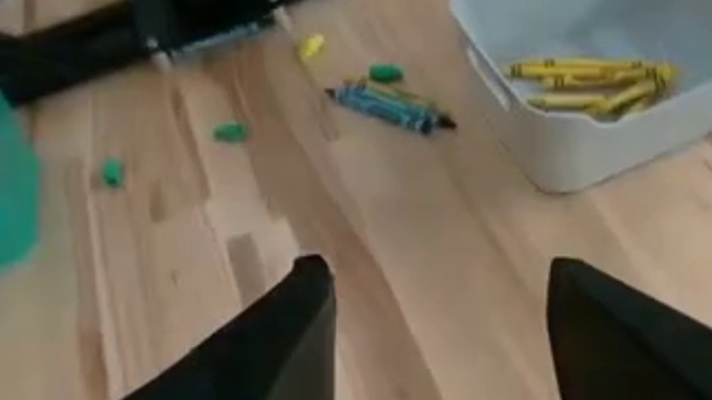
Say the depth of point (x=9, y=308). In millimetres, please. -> 481 mm.
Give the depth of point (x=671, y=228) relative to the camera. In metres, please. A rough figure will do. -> Close to 0.41 m.
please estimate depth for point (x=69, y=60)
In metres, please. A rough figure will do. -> Looks like 0.59 m.
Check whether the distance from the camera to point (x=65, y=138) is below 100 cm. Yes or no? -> Yes.
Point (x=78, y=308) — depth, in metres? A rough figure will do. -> About 0.47 m.
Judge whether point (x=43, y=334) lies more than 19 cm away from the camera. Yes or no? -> Yes.
